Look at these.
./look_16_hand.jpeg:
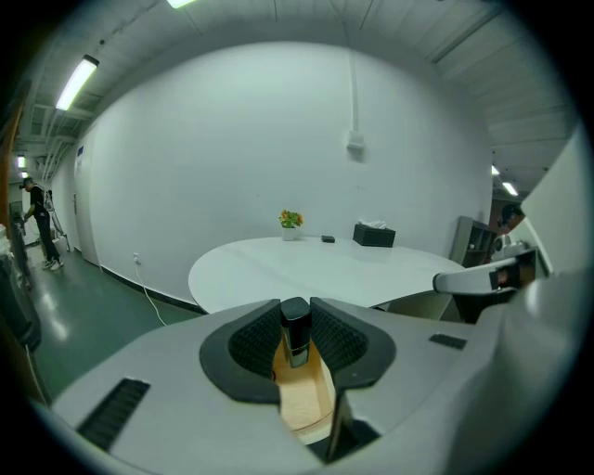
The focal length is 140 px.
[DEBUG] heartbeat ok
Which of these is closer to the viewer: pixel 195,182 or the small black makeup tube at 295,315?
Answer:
The small black makeup tube at 295,315
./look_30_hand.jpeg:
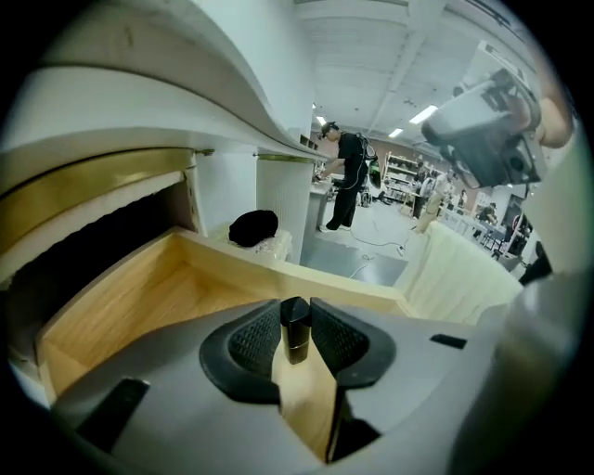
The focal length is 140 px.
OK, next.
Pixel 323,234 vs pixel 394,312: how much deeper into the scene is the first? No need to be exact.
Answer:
About 1953 mm
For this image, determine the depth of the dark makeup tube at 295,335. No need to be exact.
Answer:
About 96 mm
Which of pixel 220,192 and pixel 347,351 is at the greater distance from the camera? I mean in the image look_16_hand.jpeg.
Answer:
Pixel 220,192
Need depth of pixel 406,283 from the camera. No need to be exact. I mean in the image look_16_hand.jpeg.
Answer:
About 348 mm
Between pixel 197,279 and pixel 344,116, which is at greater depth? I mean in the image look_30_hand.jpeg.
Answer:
Pixel 344,116
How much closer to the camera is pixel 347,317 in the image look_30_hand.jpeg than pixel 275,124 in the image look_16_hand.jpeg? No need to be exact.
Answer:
584 mm
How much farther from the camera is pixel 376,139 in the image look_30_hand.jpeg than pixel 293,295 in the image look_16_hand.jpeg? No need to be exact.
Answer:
3826 mm
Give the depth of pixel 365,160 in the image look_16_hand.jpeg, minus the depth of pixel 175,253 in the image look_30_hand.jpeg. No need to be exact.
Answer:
551 mm
